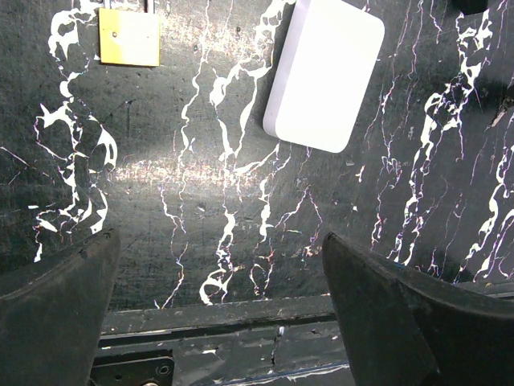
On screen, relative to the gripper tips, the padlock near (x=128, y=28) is higher.
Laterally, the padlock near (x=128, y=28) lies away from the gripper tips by 57 mm left.
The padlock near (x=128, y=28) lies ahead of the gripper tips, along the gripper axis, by 133 mm.
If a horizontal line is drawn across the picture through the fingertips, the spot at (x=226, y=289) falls below it.
